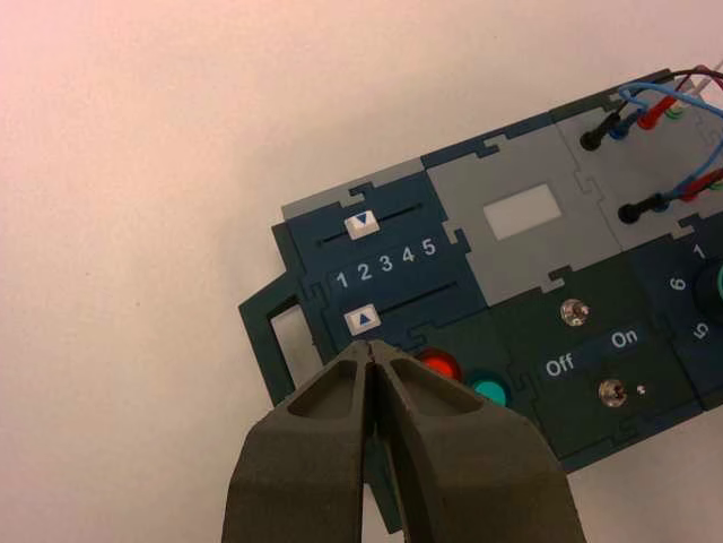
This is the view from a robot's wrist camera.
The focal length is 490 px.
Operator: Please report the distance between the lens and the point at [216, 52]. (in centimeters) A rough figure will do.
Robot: approximately 37 cm
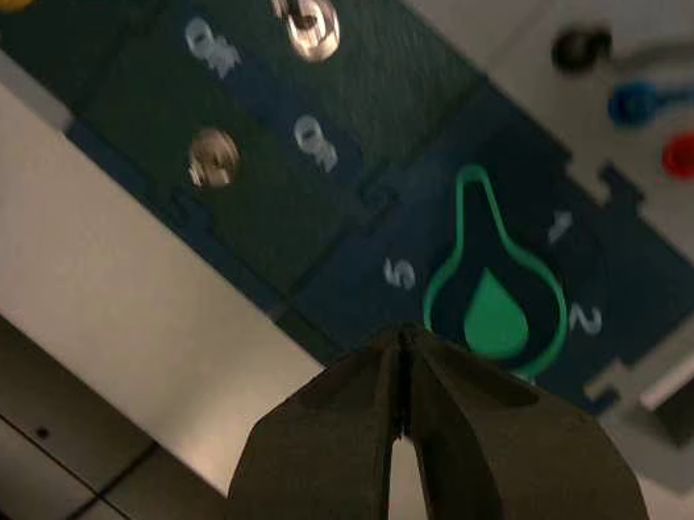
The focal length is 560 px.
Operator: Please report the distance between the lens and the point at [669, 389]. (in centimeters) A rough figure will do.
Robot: approximately 20 cm
